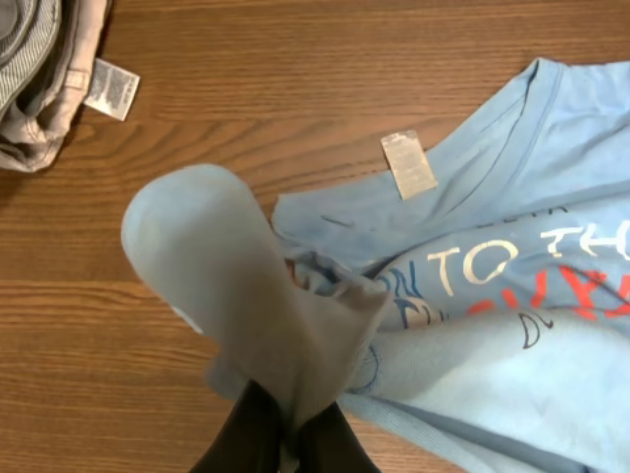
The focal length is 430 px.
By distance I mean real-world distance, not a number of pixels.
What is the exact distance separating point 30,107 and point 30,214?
8.9cm

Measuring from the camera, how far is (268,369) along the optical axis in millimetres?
91

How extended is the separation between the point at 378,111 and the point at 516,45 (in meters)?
0.111

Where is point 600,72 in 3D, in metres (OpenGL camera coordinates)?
(0.204, 0.117, -0.315)

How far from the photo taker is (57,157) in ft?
1.061

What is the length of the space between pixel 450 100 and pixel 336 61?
0.089 metres

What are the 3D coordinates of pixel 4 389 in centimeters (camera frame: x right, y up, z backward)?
(-24.4, -12.0, -31.8)

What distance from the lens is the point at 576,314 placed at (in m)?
0.310

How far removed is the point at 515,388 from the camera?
0.301 m

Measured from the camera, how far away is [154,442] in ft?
1.032

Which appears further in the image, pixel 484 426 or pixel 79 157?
pixel 79 157

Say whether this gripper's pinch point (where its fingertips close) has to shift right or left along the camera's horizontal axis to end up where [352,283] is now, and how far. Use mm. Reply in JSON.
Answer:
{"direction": "right", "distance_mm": 33}

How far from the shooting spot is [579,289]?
0.315 m

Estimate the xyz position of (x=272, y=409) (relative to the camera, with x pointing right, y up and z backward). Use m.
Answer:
(-0.008, -0.030, -0.074)

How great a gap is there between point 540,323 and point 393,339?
10.3cm

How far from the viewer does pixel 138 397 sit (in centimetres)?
31.6

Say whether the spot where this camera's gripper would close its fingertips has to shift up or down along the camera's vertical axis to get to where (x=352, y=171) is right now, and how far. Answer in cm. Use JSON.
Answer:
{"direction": "up", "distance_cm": 8.2}

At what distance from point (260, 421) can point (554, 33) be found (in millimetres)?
357

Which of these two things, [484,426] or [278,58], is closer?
[484,426]

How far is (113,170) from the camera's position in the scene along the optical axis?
32.2 centimetres

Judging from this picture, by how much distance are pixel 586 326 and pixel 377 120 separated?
0.206m

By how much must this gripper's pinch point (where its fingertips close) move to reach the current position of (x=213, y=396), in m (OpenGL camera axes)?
(-0.070, -0.086, -0.220)

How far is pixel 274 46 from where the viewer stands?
323 mm

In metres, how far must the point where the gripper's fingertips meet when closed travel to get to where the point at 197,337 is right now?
0.240
